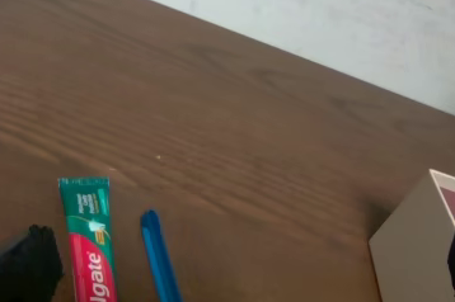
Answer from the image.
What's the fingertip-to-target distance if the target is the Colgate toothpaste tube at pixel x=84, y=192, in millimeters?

220

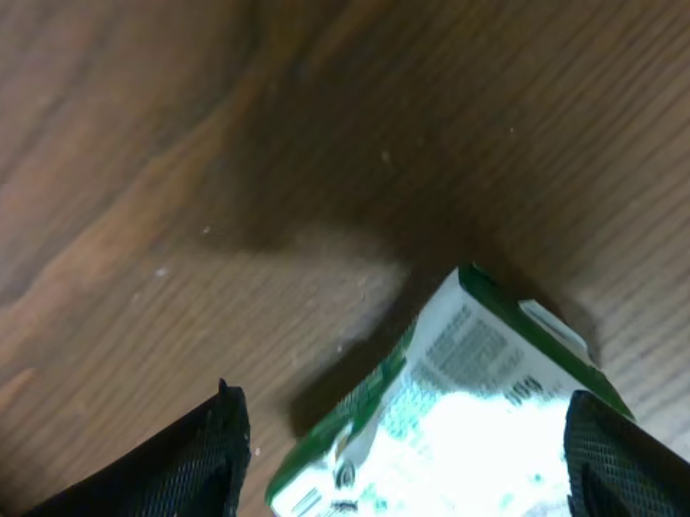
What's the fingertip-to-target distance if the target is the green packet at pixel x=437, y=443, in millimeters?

22

